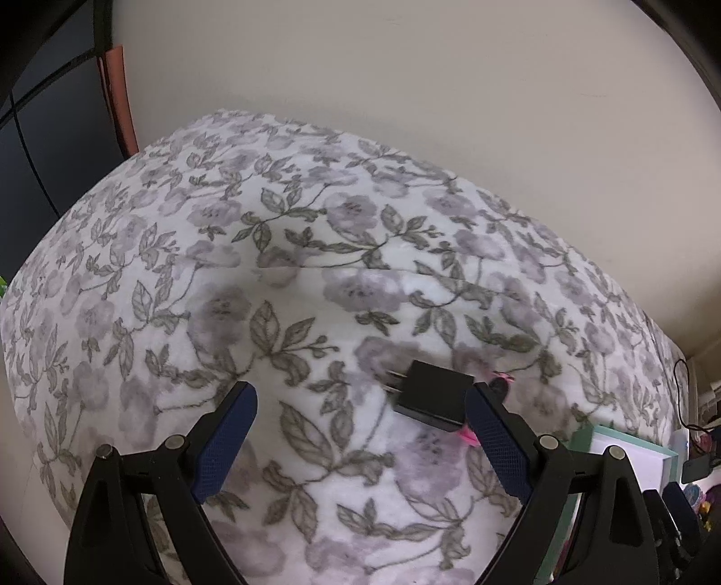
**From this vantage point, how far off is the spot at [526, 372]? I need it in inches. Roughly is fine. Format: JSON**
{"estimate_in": 9}

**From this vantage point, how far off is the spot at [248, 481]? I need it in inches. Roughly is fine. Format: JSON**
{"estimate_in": 6}

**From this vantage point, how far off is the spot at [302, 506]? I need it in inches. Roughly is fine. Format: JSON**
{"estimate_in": 6}

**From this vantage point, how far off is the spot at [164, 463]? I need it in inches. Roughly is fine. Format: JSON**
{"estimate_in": 2}

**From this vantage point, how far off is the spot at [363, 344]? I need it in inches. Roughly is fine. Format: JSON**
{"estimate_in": 9}

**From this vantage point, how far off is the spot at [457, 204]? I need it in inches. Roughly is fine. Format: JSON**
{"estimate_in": 13}

